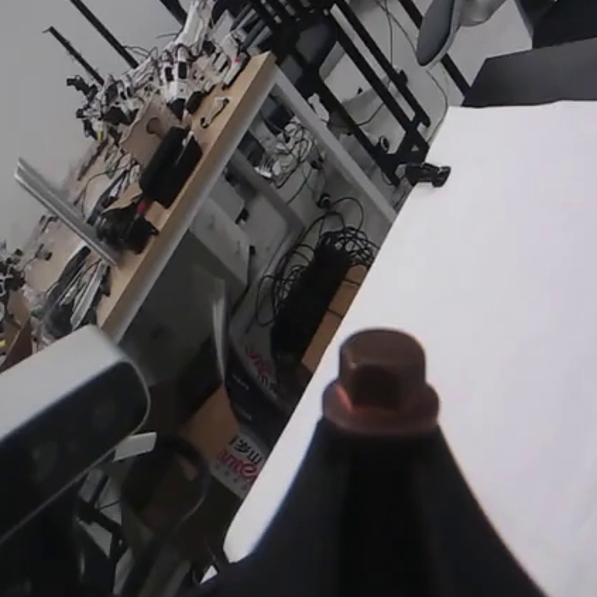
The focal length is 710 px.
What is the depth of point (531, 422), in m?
0.490
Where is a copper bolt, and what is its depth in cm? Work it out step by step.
Pixel: (378, 395)
Edge pixels: (381, 329), (381, 435)
Span in pixels = 435 - 329 = 106 px
Actual span ≈ 1.6 cm
Depth = focal length · actual span / span in pixels = 710 · 1.6 / 106 = 10.7 cm
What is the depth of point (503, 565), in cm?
8.5
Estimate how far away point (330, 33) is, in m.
2.311
